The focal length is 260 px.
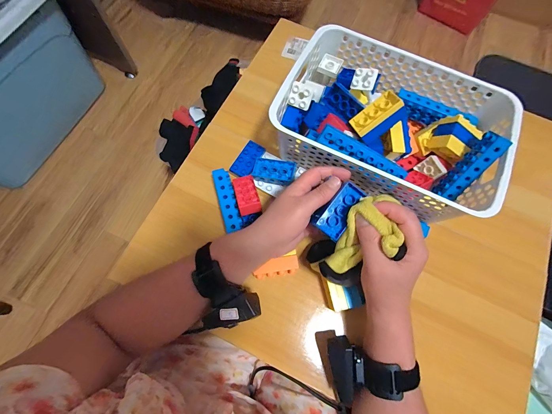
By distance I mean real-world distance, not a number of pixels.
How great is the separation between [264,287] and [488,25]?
1.717m

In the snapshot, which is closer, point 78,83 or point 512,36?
point 78,83

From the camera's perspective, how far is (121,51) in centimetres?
100.8

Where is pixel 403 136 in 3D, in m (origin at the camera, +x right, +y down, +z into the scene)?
(0.180, -0.100, 0.368)

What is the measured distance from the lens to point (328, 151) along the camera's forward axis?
0.350m

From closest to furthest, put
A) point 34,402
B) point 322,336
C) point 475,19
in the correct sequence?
point 34,402 → point 322,336 → point 475,19

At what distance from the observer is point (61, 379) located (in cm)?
22.7

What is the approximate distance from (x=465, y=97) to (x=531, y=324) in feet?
1.164

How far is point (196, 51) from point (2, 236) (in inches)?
39.93

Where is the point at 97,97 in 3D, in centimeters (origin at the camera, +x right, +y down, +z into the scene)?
(-70.3, -43.1, 103.4)

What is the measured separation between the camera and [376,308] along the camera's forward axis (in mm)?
296

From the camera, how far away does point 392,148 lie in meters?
0.359

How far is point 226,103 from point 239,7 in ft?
2.608

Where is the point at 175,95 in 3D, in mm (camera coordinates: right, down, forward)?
(-413, -459, 1081)

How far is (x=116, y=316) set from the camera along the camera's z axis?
12.01 inches

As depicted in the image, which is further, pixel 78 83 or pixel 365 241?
pixel 78 83

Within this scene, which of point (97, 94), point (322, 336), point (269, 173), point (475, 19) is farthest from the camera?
point (475, 19)

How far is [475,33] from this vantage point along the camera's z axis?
1321 mm

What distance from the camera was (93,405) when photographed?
23.0 cm

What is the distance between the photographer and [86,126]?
3.275 ft

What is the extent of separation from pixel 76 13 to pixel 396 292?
3.868 feet

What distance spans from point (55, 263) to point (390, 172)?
1.026 metres
